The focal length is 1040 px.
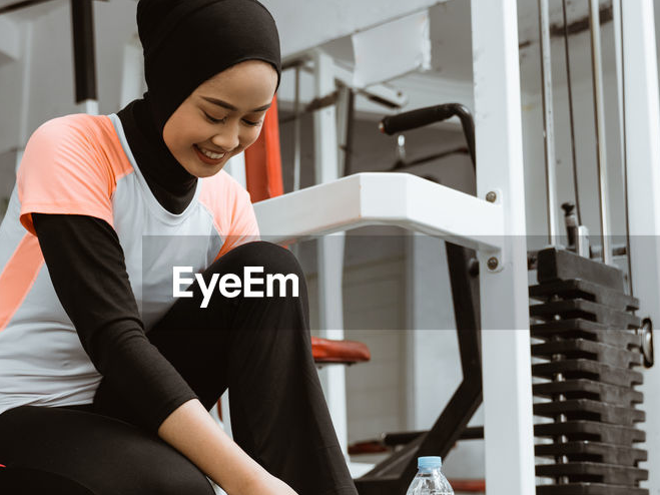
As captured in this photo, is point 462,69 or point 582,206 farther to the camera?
point 462,69

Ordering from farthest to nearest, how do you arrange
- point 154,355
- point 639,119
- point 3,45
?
1. point 3,45
2. point 639,119
3. point 154,355

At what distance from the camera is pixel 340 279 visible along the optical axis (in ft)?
11.4

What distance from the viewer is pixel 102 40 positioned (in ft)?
14.4

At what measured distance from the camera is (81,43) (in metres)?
3.25

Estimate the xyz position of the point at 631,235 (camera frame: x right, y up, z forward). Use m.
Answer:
(0.61, 0.02, 2.08)

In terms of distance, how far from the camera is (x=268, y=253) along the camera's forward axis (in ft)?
4.05

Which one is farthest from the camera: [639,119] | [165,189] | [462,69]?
[462,69]

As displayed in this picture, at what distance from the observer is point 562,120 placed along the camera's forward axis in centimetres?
206

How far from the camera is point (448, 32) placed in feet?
11.0

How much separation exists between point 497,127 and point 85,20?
6.50 feet

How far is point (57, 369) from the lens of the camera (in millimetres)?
1228

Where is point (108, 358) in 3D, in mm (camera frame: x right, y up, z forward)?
(-222, -111, 1036)

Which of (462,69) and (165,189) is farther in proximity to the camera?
(462,69)

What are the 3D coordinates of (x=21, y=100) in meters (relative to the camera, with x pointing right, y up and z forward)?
(-1.40, 0.66, 4.73)

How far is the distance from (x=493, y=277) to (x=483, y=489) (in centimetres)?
227

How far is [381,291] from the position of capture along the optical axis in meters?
3.73

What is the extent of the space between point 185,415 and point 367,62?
268 cm

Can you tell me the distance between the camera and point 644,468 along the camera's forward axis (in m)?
1.90

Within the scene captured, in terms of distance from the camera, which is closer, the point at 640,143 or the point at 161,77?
the point at 161,77

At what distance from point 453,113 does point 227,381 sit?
116cm

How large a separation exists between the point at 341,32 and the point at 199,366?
2.53 m

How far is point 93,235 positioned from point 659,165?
138 centimetres
